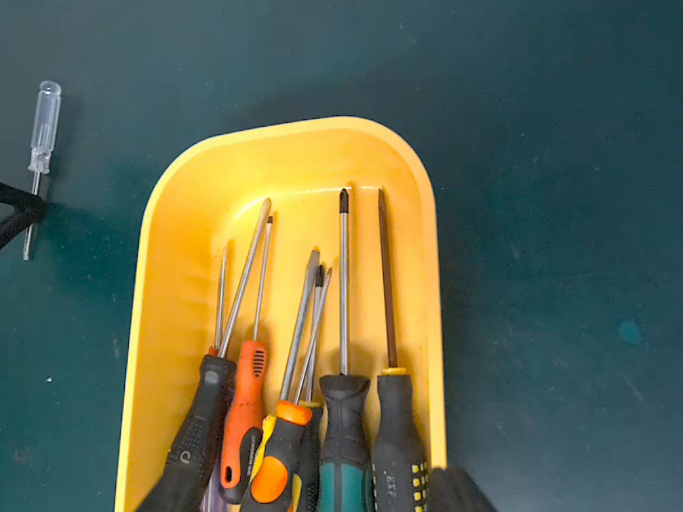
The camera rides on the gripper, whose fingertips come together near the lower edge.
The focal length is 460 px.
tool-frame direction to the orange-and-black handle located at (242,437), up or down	down
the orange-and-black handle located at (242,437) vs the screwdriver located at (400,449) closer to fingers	the screwdriver
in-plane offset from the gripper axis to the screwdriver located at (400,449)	right 4.9 cm and down 10.6 cm
